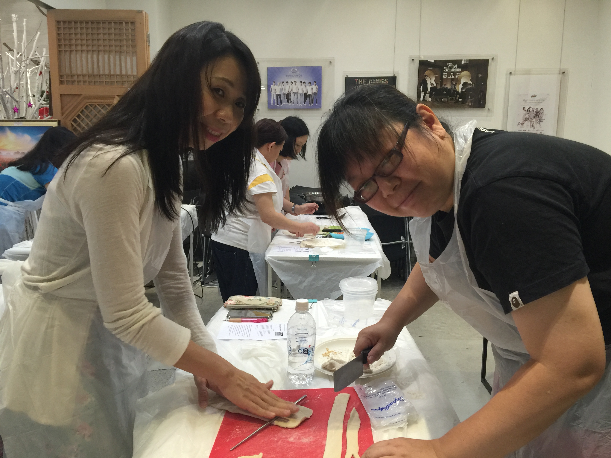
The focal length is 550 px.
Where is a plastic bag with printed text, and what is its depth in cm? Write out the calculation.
Pixel: (386, 404)
Opposite edges: (357, 384), (415, 420)
Size in the image = √((415 - 357)² + (420 - 384)²) = 68 px
Actual size ≈ 13.9 cm
Depth = focal length · actual size / size in the image = 550 · 13.9 / 68 = 112.4 cm
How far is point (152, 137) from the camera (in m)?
1.102
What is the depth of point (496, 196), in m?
0.850
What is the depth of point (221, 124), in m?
1.225
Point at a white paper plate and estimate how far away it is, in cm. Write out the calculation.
Pixel: (346, 351)
Opposite edges: (314, 350), (395, 362)
Size in the image = √((395 - 314)² + (362 - 350)²) = 82 px
Actual size ≈ 19.8 cm
Depth = focal length · actual size / size in the image = 550 · 19.8 / 82 = 132.8 cm
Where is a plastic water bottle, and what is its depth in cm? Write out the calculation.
Pixel: (300, 344)
Opposite edges: (300, 384), (302, 299)
Size in the image = √((302 - 300)² + (384 - 299)²) = 85 px
Actual size ≈ 19.5 cm
Depth = focal length · actual size / size in the image = 550 · 19.5 / 85 = 126.2 cm
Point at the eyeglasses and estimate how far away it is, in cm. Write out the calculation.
Pixel: (382, 170)
Opposite edges: (359, 202), (409, 121)
Size in the image = √((409 - 359)² + (202 - 121)²) = 95 px
Actual size ≈ 16.9 cm
Depth = focal length · actual size / size in the image = 550 · 16.9 / 95 = 97.8 cm
